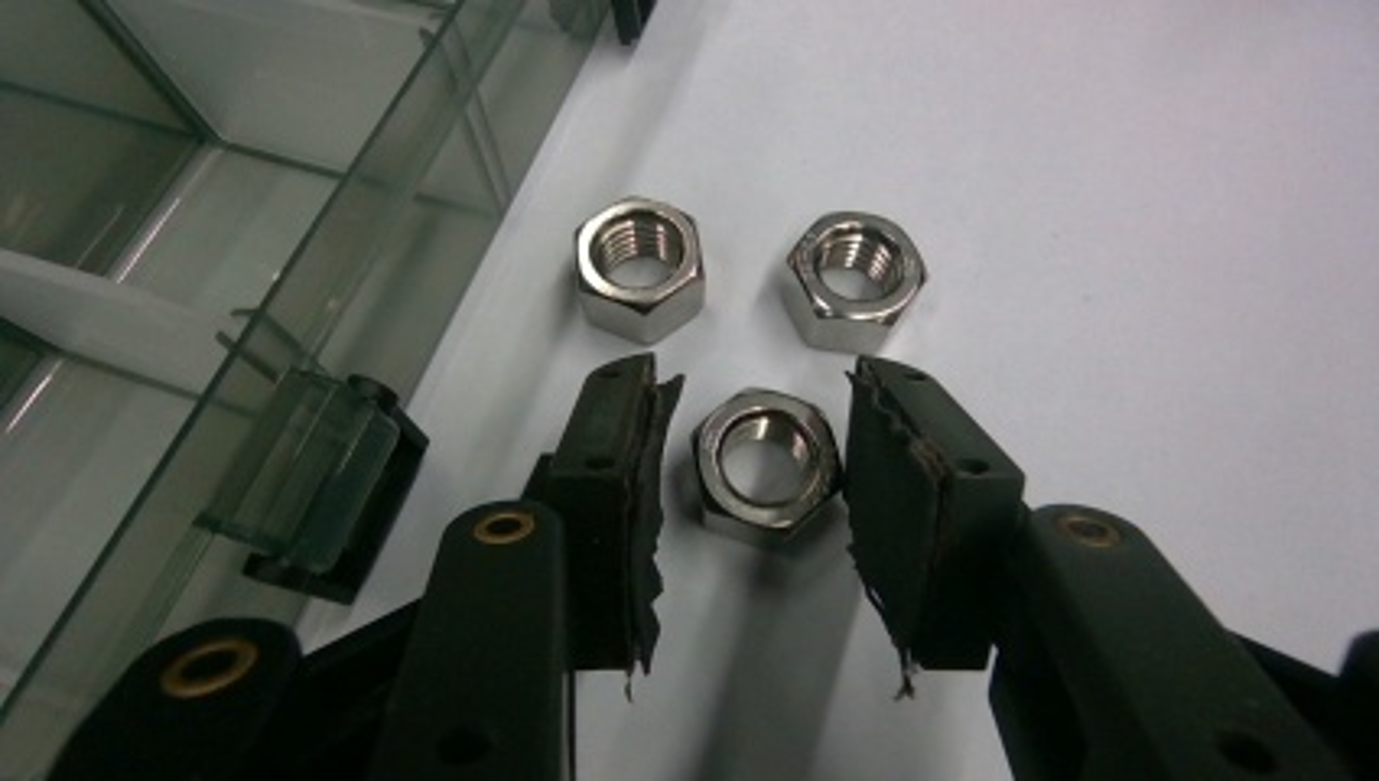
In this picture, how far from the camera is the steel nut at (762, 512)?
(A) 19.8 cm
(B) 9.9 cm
(B) 9.9 cm

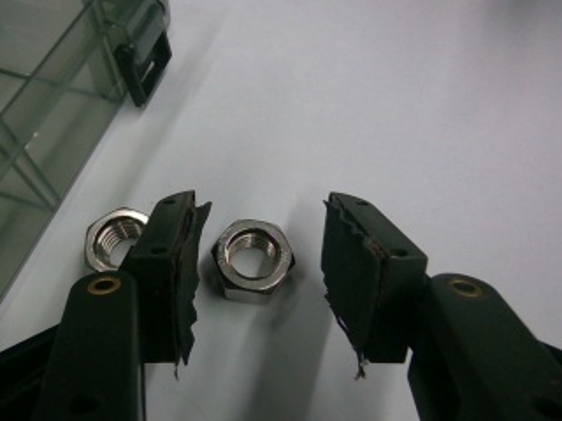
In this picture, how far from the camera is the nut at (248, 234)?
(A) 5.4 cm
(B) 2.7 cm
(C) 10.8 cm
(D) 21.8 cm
(C) 10.8 cm

